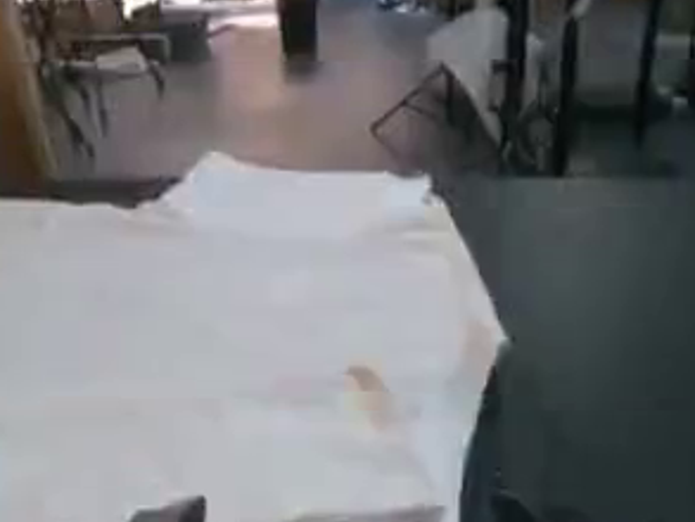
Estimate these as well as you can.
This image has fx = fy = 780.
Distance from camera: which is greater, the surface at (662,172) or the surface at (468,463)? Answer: The surface at (662,172), by depth.
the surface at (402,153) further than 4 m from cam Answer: No
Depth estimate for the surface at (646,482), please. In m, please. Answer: The depth is 0.288 m.
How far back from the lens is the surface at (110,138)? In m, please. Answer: Depth: 3.660 m.
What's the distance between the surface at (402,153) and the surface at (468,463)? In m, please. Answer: About 3.020 m.
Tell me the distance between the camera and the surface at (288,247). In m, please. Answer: Roughly 0.488 m from the viewpoint.
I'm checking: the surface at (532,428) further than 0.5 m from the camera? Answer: No
